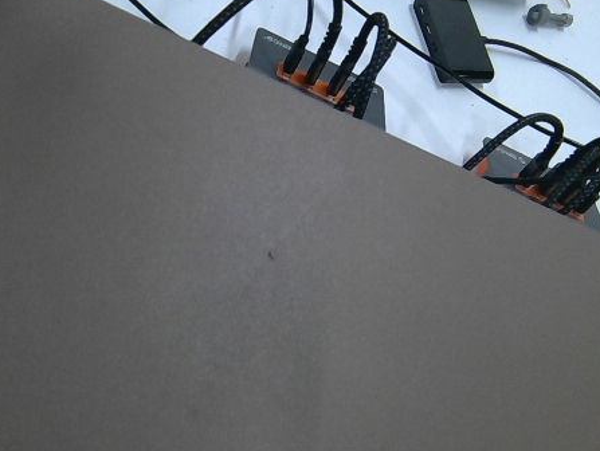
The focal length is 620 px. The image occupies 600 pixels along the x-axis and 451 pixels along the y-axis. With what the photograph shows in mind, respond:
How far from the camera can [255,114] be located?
0.875 ft

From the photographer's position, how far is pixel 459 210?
0.29m

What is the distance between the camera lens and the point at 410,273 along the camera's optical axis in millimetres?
268

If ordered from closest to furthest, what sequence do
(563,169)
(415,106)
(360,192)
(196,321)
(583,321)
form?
1. (196,321)
2. (360,192)
3. (583,321)
4. (563,169)
5. (415,106)

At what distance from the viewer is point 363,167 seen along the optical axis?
280 mm

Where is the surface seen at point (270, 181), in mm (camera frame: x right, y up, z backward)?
(-12, 18, -257)

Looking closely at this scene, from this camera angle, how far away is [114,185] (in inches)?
8.99

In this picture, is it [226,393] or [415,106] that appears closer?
[226,393]

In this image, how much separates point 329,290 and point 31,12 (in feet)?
0.53

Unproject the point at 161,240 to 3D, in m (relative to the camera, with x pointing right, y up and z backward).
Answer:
(-0.051, -0.006, -0.228)

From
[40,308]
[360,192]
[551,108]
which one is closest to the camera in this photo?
[40,308]

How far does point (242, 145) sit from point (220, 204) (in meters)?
0.03

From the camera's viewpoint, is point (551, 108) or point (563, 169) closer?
point (563, 169)

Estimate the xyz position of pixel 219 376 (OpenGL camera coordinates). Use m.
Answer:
(-0.029, -0.054, -0.218)

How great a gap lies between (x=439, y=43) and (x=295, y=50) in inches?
5.92

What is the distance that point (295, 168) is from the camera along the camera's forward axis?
265 mm

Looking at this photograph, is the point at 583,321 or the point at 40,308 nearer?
the point at 40,308

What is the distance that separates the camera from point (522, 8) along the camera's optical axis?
21.36 inches

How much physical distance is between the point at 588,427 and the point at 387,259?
0.377ft

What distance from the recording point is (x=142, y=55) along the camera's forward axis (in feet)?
0.83

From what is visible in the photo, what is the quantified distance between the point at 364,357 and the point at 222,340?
0.06 meters

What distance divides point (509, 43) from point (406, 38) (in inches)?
3.75

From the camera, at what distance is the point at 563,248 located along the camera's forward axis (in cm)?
31.0
